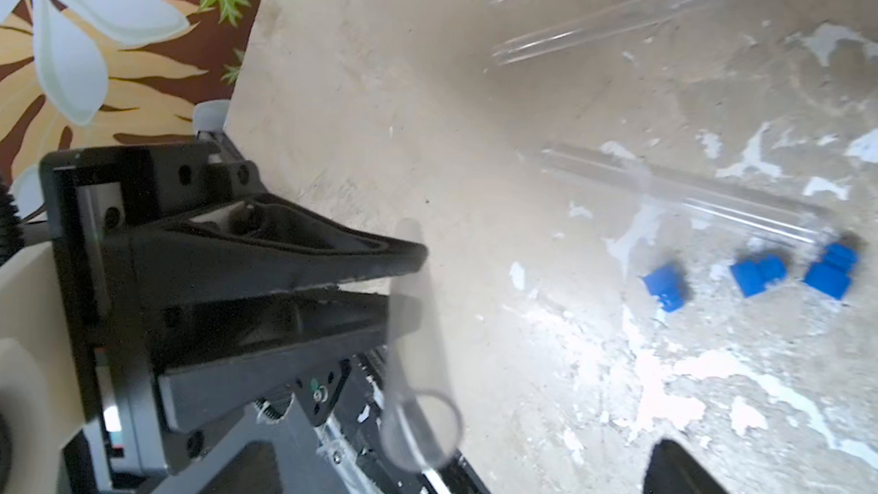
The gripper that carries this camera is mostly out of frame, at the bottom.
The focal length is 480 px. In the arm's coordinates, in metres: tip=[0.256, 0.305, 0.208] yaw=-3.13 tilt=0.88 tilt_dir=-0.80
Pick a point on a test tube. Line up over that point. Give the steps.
Test tube: at (665, 5)
Going straight down, the gripper lands at: (709, 344)
Gap right in the image ≈ -0.011 m
Gap up in the image ≈ 0.170 m
Image right, in the arm's axes = (cos(yaw), sin(yaw)) = (cos(-3.13), sin(-3.13)) = (-1.000, -0.012)
Image up, in the arm's axes = (-sin(yaw), cos(yaw)) = (0.012, -1.000)
Move = gap right × image right + gap up × image up = -0.011 × (-1.000, -0.012) + 0.170 × (0.012, -1.000) = (0.013, -0.170) m
Goal = tip + move = (0.256, 0.305) + (0.013, -0.170) = (0.269, 0.135) m
Distance to move = √(0.013² + (-0.170)²) = 0.170 m
Lined up to begin with (within 0.02 m)? 0.170 ≥ 0.02, so no
